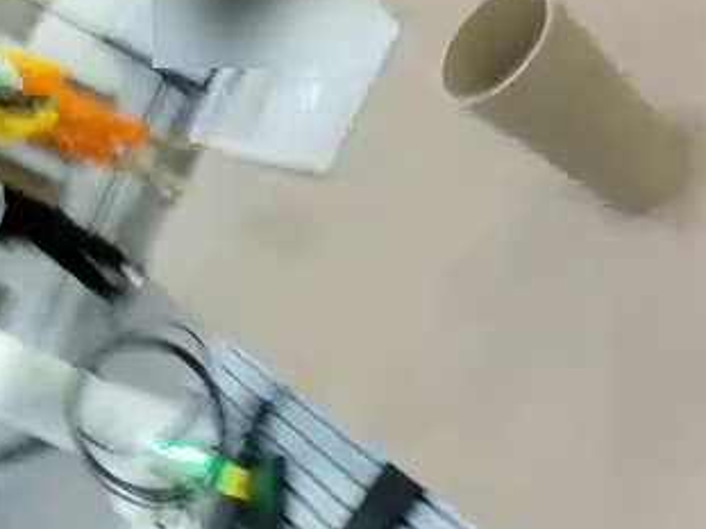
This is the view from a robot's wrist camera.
what depth is the point at column 625, row 525 at
Answer in a sentence.

It's 43.5 centimetres away.

Hey, which is nearer the camera, the point at column 78, row 398 or the point at column 575, row 318? Answer in a sentence.

The point at column 575, row 318 is nearer.

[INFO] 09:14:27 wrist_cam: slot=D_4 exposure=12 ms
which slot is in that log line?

D_4

Has the point at column 629, row 366 got more than 37 centimetres of space between it and the camera?

yes

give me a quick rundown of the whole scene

Tilted, blurry view of a beige tabletop with a tan cup at the upper right and a white, tray-like item near the top. The table's edge has a grooved metal profile, with a looped black cable and a glowing green light at the lower left. Off the table on the left there's a blurry orange and yellow shape and something dark.

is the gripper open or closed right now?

I can't tell, since no gripper fingers are clearly visible in this view.

Tell me which of the cup at column 566, row 101 and the point at column 209, row 514 is more distant from the lens. Tell me briefly.

the point at column 209, row 514

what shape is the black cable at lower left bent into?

a round loop

